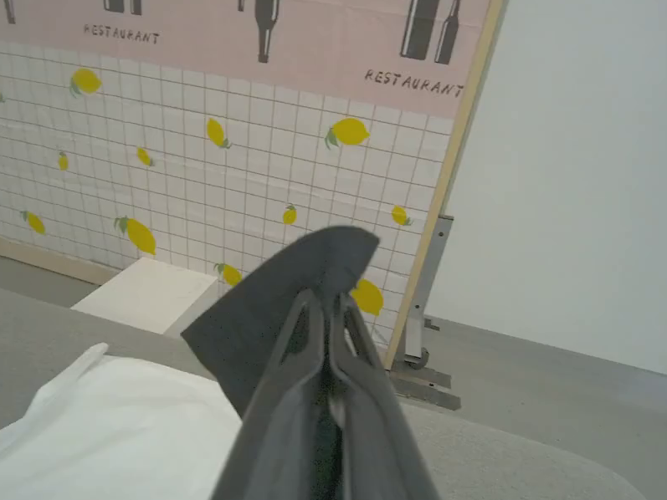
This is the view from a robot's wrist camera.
How much distance separates the camera from pixel <379, 147>? 80.9 cm
How much distance separates the camera from pixel <20, 261>? 118.3 cm
How much distance separates the camera from pixel <42, 223>? 109.9 cm
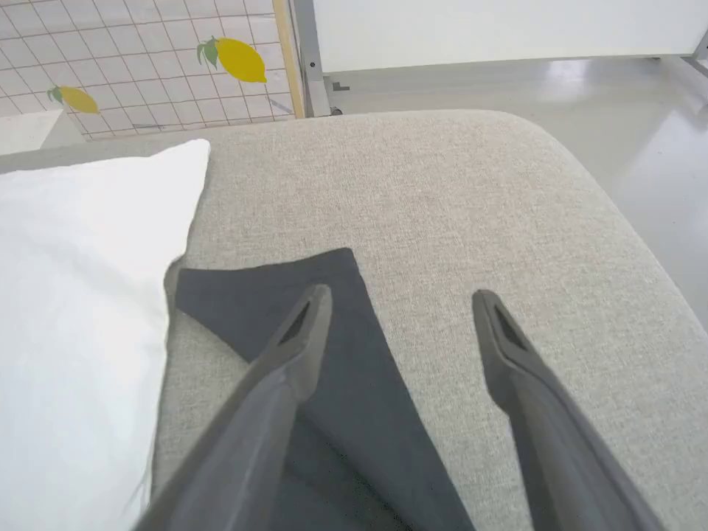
How much distance separates the camera from pixel <471, 21>? 84.5 cm
How much distance separates the camera from pixel <692, 218>? 68.6 cm
How much distance separates the camera from pixel <410, 68>? 93.8 cm
